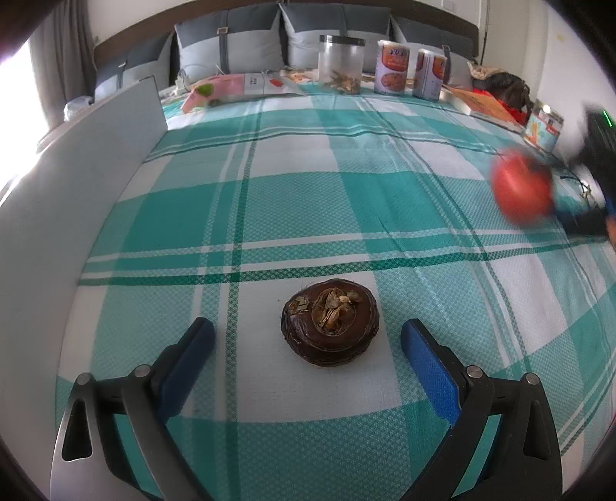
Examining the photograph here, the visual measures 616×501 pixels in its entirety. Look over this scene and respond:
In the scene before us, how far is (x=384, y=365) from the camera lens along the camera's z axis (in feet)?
0.326

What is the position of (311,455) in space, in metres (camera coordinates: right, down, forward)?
(0.003, 0.086, 0.075)

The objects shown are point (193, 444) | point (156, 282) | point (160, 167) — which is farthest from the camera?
point (160, 167)

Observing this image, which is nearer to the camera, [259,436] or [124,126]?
[259,436]

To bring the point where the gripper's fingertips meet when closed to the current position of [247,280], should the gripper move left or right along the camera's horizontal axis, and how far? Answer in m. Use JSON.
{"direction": "left", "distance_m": 0.032}

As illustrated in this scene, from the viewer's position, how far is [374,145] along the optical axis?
223 millimetres

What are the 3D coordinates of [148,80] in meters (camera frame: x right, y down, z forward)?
(-0.214, -0.237, 0.204)

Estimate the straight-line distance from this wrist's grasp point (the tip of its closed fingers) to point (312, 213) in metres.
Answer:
0.070

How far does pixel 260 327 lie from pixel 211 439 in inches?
2.48

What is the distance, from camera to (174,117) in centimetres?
32.8

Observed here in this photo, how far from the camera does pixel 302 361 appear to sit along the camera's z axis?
0.103 m

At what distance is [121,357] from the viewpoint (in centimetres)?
9.8

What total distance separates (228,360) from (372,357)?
6.9 centimetres

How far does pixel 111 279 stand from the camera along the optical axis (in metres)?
0.129

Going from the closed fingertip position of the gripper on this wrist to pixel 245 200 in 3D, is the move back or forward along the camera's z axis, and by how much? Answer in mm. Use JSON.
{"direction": "forward", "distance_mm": 42}

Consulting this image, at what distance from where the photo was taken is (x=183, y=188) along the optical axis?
18.6 centimetres

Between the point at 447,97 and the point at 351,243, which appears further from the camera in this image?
the point at 447,97

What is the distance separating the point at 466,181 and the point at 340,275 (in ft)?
0.585

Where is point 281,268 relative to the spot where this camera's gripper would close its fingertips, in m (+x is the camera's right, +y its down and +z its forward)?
(-0.013, -0.027, 0.005)

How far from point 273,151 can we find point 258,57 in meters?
1.063

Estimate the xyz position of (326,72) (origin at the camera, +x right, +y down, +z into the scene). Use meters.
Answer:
(0.040, -0.342, 0.348)

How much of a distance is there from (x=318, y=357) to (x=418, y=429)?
62 mm

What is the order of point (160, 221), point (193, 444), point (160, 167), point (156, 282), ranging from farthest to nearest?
point (160, 167), point (160, 221), point (156, 282), point (193, 444)

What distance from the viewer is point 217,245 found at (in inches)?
5.74

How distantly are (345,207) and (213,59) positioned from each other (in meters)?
1.185

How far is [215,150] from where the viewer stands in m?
0.226
